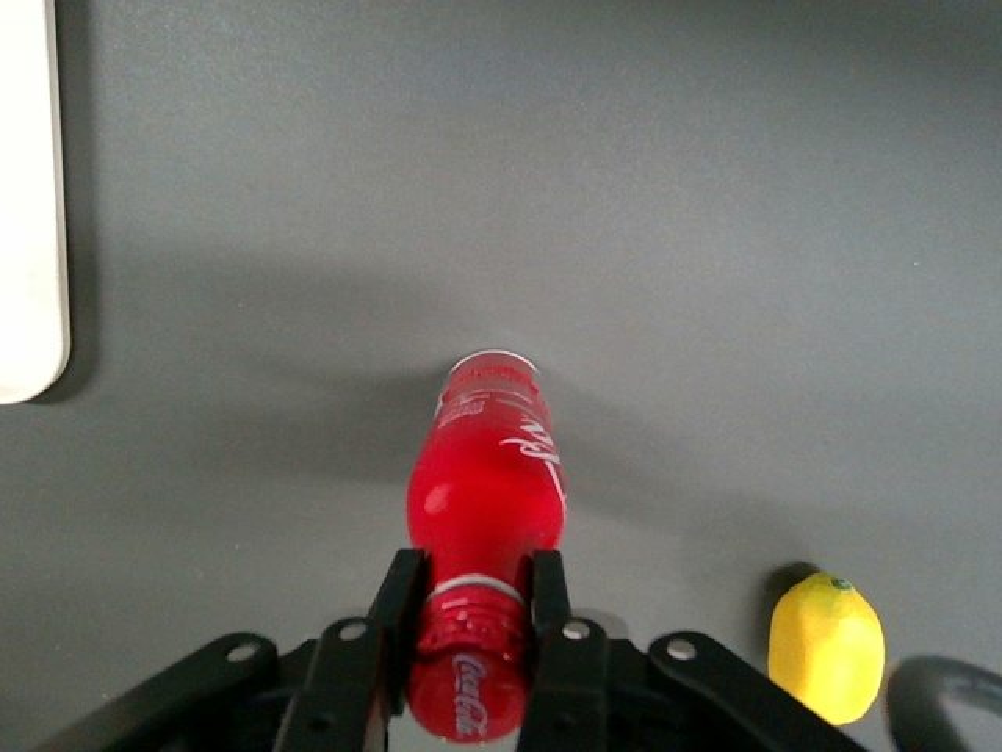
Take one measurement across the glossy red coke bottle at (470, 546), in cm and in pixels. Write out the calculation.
Physical size ≈ 3.9 cm
Opposite edges: (414, 546), (558, 546)
Size in the image = 558 - 414 = 144 px
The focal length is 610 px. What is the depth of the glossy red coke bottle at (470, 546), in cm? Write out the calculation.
Depth = focal length × physical size / size in the image = 610 × 3.9 / 144 = 16.5 cm
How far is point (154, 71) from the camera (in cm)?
24.9
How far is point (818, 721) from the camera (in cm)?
8.4
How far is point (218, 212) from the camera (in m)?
0.266
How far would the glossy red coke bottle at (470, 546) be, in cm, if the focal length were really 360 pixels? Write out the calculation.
Depth = focal length × physical size / size in the image = 360 × 3.9 / 144 = 9.8 cm
